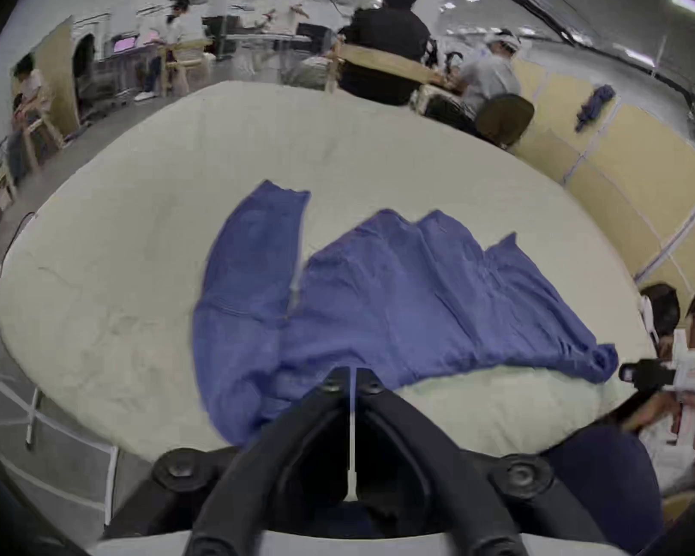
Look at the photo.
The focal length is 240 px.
1. How much farther than point (x=417, y=309) is point (x=377, y=53) from the camera?
A. 327 millimeters
B. 480 millimeters
B
2. What distance is point (x=465, y=115) from the camera at?
A. 2643 millimeters
B. 1230 millimeters
B
3. Can you tell if point (x=249, y=357) is closer to the camera than point (x=533, y=89)?
A. Yes
B. No
A
4. How far is point (x=337, y=60) beyond point (x=289, y=219) as seen from the camera?
A. 559 millimeters
B. 967 millimeters
C. 323 millimeters
A
